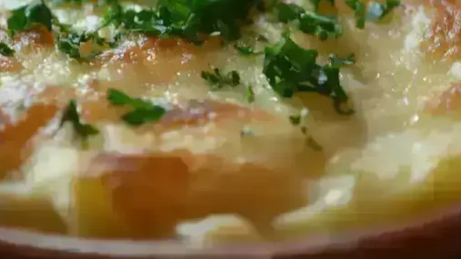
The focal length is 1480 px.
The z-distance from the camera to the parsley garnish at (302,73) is two hundred sixty-four millimetres.
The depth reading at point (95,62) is two hundred seventy-four millimetres.
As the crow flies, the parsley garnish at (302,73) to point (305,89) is three millimetres.
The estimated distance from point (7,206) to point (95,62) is forty-four millimetres.
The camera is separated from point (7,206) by two hundred thirty-eight millimetres.
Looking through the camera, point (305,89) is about two hundred sixty-four millimetres away.
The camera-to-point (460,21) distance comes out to two hundred seventy-eight millimetres.
